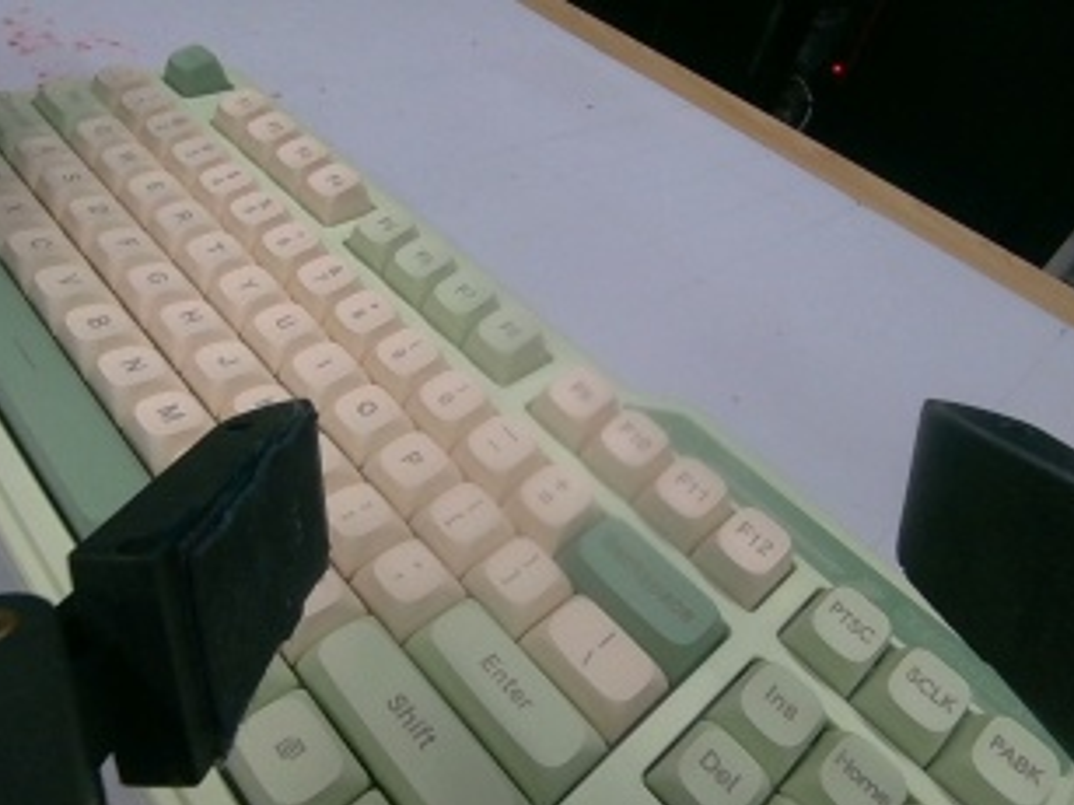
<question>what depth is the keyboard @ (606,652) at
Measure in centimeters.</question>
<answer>15.3 centimeters</answer>
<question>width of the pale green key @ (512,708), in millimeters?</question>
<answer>16 millimeters</answer>
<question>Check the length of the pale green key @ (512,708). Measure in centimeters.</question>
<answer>4.0 centimeters</answer>
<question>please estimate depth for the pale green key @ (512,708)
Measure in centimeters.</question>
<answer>14.2 centimeters</answer>
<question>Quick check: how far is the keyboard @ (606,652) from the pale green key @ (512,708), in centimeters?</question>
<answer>2.2 centimeters</answer>
